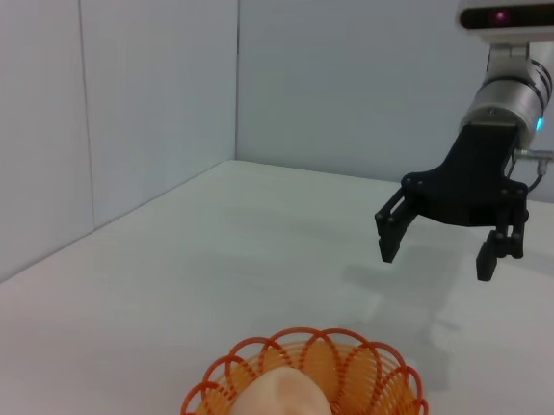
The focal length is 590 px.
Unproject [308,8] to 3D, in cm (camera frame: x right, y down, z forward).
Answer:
(4.7, -29.5, 88.0)

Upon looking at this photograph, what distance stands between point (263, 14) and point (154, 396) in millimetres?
655

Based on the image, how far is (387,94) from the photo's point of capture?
2.899 feet

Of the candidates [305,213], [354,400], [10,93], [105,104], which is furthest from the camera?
[305,213]

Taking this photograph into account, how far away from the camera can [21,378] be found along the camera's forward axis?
42.0 cm

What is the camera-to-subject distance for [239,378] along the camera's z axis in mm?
387

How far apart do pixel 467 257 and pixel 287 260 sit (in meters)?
0.210

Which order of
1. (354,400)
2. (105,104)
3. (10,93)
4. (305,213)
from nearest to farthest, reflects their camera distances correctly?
1. (354,400)
2. (10,93)
3. (105,104)
4. (305,213)

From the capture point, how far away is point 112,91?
2.150 ft

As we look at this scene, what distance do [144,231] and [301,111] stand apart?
0.363 metres

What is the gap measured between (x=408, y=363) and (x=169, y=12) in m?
0.514

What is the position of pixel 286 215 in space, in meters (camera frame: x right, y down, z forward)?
(0.013, 0.010, 0.763)

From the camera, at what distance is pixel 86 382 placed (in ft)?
1.377

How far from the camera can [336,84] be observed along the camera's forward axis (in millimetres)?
902

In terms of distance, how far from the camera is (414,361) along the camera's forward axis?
47.0 centimetres

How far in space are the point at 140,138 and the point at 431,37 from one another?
1.417 ft

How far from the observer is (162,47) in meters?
0.735

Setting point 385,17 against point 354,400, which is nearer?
point 354,400

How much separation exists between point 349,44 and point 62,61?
44.7 cm

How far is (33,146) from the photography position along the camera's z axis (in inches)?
21.95

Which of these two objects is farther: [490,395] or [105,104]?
[105,104]

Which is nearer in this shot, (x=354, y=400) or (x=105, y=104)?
(x=354, y=400)

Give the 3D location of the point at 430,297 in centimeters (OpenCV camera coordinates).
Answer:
(15.0, 8.8, 57.6)
